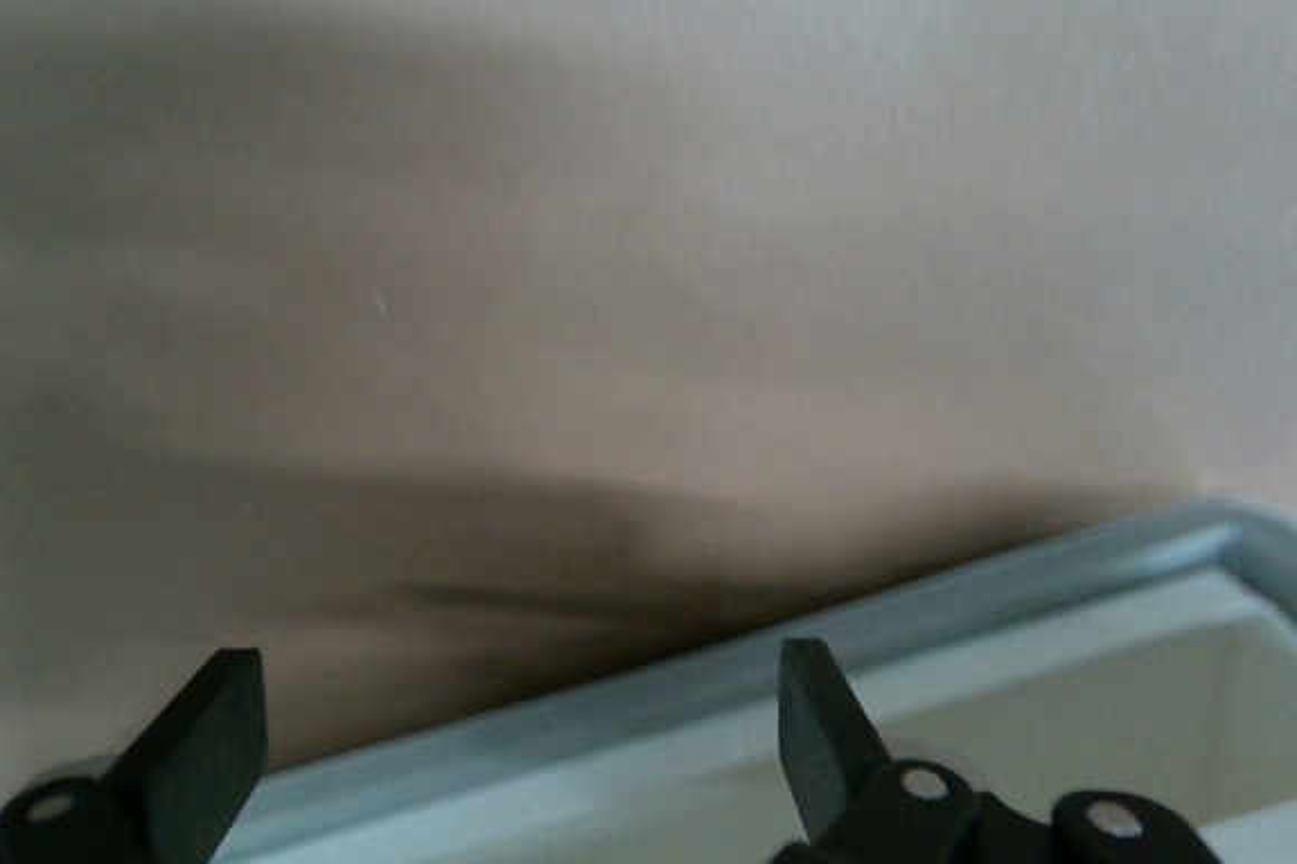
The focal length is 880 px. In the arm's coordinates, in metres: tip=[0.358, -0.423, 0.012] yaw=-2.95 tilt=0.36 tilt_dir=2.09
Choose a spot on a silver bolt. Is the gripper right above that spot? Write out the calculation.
Silver bolt: at (1108, 817)
Where the gripper would land: (520, 596)
Gap right in the image ≈ 0.061 m
Gap up in the image ≈ 0.035 m, ignoring height (the point only appears below the landing spot because of the viewpoint)
Image right, in the arm's axes = (cos(yaw), sin(yaw)) = (cos(-2.95), sin(-2.95)) = (-0.982, -0.190)
Image up, in the arm's axes = (-sin(yaw), cos(yaw)) = (0.190, -0.982)
Move = gap right × image right + gap up × image up = 0.061 × (-0.982, -0.190) + 0.035 × (0.190, -0.982) = (-0.053, -0.046) m
Goal = tip + move = (0.358, -0.423) + (-0.053, -0.046) = (0.305, -0.469) m
Length of the move = √((-0.053)² + (-0.046)²) = 0.070 m
Lined up (within 0.02 m)? 0.070 ≥ 0.02, so no
